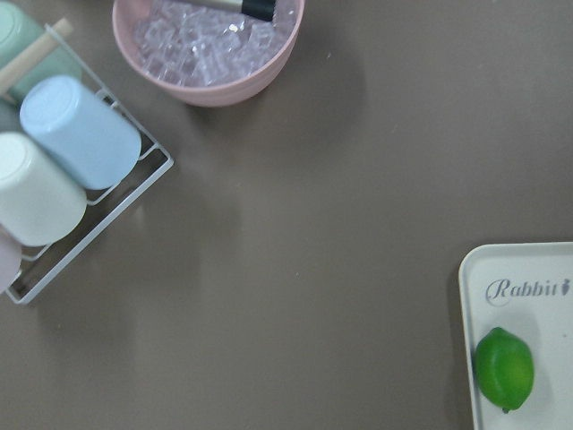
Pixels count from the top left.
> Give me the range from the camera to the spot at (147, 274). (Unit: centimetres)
45.8
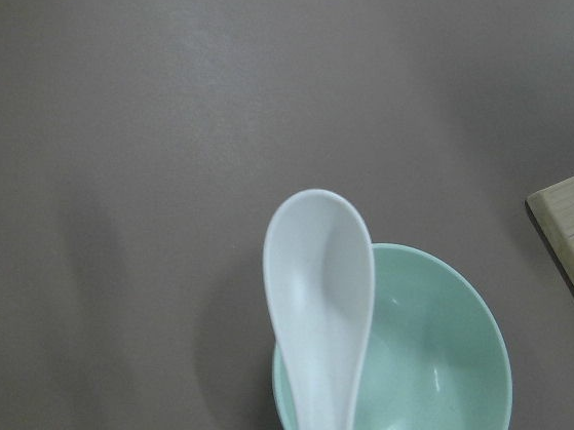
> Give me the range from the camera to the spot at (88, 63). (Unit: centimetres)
31.4
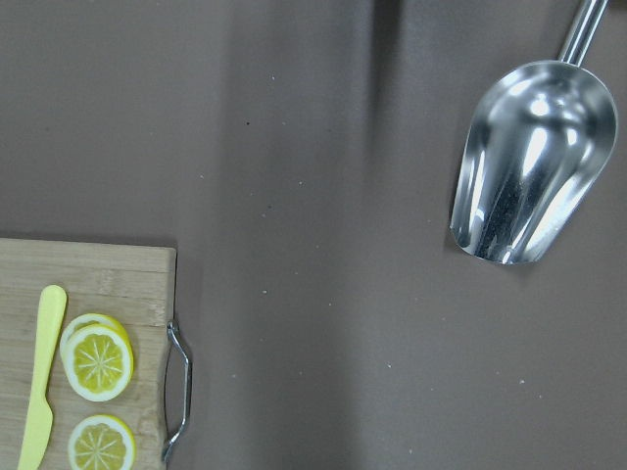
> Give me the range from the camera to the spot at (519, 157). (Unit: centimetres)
33.4
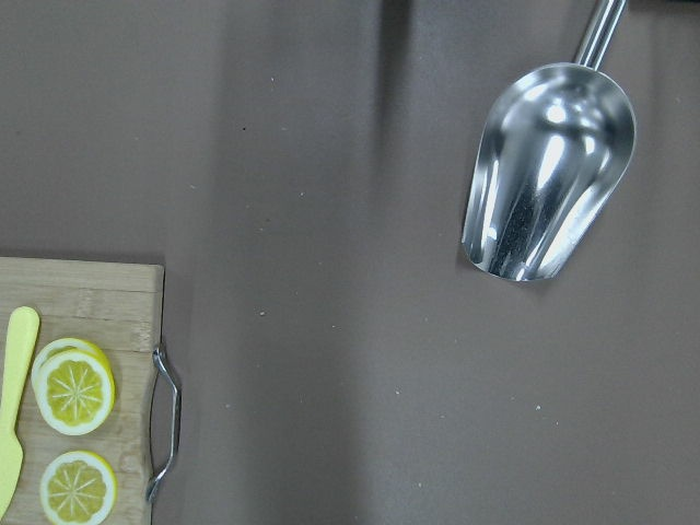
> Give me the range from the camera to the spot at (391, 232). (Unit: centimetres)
38.2
